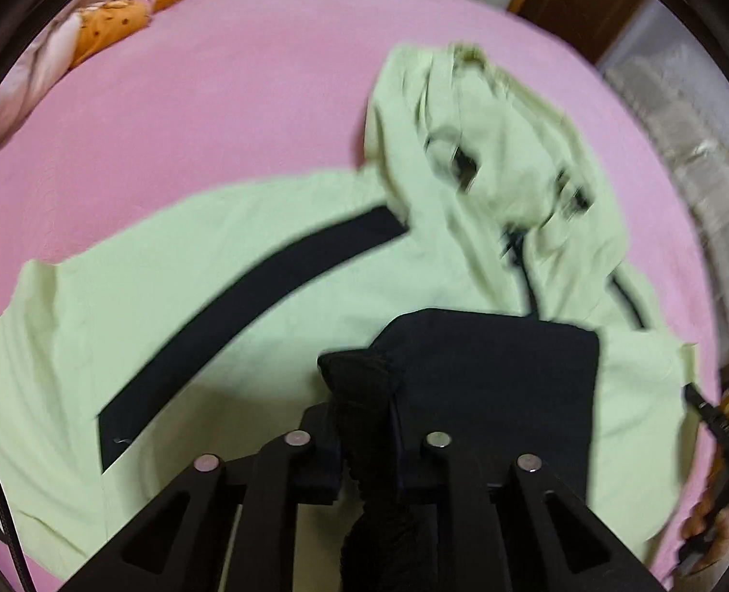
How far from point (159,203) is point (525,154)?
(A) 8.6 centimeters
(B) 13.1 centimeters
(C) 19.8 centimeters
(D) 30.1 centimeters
D
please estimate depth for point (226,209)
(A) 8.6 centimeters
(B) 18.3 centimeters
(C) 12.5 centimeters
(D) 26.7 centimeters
B
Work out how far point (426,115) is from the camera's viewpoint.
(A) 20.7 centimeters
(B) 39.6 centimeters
A
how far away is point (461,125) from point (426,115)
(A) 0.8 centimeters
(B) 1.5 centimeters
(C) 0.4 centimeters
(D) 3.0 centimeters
D
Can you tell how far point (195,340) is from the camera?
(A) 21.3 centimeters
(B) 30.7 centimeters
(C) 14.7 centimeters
C
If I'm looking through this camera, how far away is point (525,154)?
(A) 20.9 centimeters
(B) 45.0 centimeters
A
